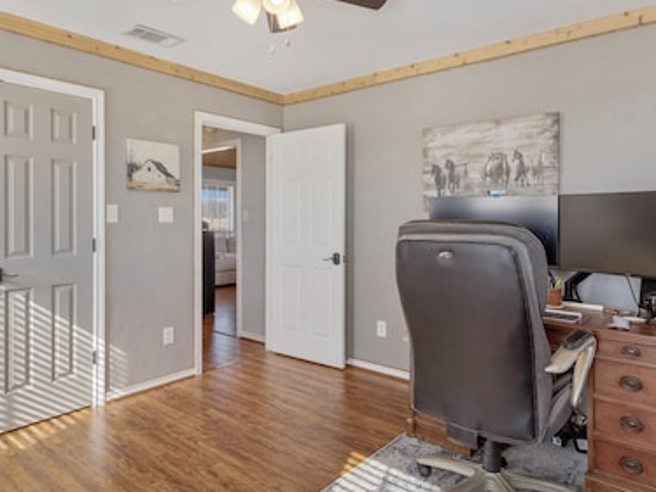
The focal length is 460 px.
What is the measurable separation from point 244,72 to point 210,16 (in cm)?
103

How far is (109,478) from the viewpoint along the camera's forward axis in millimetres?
2235

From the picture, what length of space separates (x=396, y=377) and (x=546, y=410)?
2.06 metres

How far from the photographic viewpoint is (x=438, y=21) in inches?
107

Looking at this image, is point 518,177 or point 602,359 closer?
point 602,359

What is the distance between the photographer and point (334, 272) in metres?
3.87

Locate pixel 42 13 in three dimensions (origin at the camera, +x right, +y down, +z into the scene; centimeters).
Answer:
(-165, -135, 256)

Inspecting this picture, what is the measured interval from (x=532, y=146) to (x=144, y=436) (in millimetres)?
2949

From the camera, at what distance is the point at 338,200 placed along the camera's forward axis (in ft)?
12.5

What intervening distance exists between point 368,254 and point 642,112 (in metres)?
2.07

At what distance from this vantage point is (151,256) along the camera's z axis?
11.1 feet

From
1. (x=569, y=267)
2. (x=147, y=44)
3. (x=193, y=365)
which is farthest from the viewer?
(x=193, y=365)

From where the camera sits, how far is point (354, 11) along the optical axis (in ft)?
8.40

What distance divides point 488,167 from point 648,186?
903 millimetres

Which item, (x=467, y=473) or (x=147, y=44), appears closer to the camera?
(x=467, y=473)

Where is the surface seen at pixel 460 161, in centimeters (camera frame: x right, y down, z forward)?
(94, -61, 330)

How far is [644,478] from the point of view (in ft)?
6.58

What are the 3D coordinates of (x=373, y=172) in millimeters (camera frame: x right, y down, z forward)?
(369, -615, 3804)

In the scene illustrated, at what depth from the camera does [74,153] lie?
2.89 meters

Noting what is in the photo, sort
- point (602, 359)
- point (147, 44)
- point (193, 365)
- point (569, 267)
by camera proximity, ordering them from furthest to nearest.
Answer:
point (193, 365)
point (147, 44)
point (569, 267)
point (602, 359)

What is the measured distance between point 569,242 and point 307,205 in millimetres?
2102

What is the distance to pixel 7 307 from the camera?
8.70 feet

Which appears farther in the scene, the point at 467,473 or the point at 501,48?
the point at 501,48
